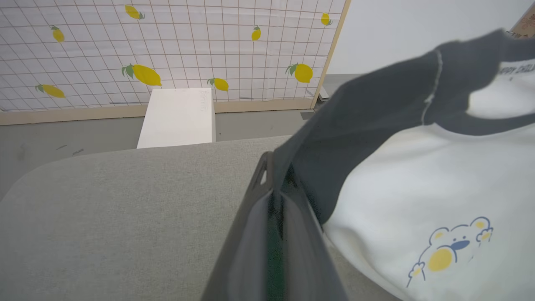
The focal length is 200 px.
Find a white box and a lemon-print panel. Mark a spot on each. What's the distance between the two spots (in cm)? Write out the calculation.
White box: pixel (177, 117), depth: about 67.7 cm
Lemon-print panel: pixel (167, 41), depth: about 62.0 cm
Gap in the image plane: about 22.7 cm
Depth gap = 67.7 - 62.0 = 5.7 cm
Distance = sqrt(gap in the image plane^2 + depth gap^2) = sqrt(22.7^2 + 5.7^2) = 23.4 cm
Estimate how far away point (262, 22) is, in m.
0.635
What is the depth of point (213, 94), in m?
0.809
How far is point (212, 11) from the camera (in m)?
0.584
